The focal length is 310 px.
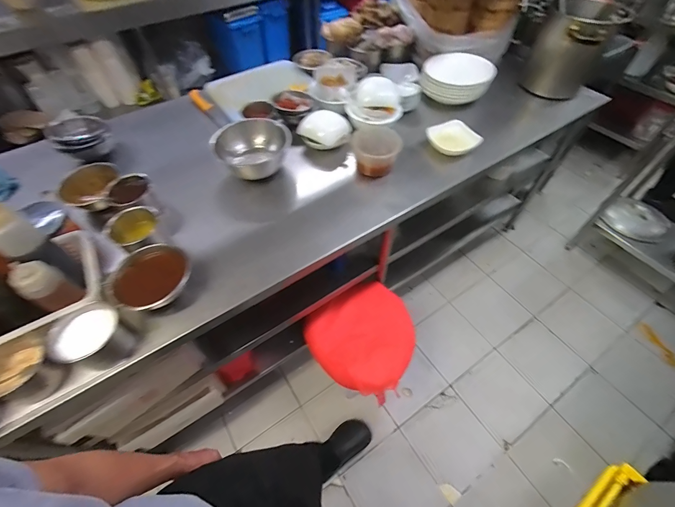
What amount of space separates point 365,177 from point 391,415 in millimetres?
1013

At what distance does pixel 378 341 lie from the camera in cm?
108.8

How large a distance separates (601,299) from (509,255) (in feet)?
1.797

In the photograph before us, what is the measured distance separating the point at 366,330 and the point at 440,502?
719 mm

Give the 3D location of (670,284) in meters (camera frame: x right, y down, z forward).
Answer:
(1.713, 0.157, 1.617)

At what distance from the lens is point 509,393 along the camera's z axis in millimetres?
1403

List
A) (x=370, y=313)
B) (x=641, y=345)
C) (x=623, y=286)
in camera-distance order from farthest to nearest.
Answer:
(x=623, y=286) → (x=641, y=345) → (x=370, y=313)

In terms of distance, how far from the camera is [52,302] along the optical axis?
0.739 m

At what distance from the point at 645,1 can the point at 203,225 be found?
1.879 m

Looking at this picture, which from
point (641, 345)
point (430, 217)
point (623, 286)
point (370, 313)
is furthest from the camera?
point (623, 286)

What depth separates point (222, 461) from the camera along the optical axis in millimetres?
620

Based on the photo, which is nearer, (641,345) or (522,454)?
(522,454)

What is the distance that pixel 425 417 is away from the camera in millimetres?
1338

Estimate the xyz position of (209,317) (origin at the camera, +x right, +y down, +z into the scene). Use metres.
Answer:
(-0.294, 0.146, 0.722)

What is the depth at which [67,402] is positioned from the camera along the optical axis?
0.639 m

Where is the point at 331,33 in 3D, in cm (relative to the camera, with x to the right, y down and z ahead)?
(-2.7, -95.4, 136.0)

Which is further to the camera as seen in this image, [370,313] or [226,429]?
[226,429]

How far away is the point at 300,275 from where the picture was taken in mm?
814

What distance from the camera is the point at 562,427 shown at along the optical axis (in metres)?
1.301

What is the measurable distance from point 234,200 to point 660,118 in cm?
257.0

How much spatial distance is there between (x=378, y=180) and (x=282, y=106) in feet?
1.537

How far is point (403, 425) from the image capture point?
1329 millimetres

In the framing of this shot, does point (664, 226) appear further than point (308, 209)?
Yes
